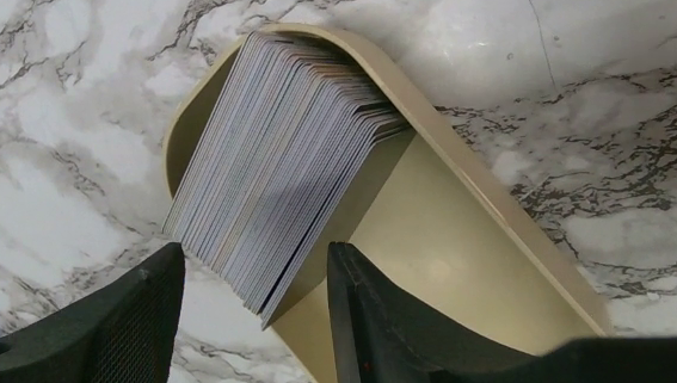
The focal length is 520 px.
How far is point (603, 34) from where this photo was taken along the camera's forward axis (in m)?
0.184

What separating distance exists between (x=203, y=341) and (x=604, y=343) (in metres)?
0.271

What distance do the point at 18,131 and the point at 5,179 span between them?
3.7 cm

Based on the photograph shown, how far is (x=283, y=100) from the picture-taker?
0.163 meters

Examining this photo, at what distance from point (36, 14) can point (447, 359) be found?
281 mm

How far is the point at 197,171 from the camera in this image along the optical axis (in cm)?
17.9

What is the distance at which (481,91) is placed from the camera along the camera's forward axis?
0.201 m

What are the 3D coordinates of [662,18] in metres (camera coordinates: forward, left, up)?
(0.178, -0.104, 0.056)

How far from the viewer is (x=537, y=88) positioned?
0.195 metres

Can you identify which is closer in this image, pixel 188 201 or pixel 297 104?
pixel 297 104

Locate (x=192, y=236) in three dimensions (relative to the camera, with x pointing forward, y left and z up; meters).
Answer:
(0.188, 0.054, -0.017)

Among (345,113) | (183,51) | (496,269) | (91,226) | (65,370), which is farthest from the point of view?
(91,226)

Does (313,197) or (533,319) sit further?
(533,319)

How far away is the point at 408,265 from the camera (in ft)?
0.739

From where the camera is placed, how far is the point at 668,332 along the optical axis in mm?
205

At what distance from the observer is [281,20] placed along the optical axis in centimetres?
21.7

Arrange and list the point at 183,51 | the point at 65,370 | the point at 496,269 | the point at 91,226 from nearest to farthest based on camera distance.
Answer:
the point at 65,370 < the point at 496,269 < the point at 183,51 < the point at 91,226

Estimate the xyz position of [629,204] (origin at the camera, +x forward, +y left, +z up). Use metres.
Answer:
(0.196, -0.103, -0.005)

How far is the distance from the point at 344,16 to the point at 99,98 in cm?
13.8

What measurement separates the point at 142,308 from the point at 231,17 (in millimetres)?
161

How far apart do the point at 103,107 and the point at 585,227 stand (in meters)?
0.229

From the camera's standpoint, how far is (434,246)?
21.9 centimetres
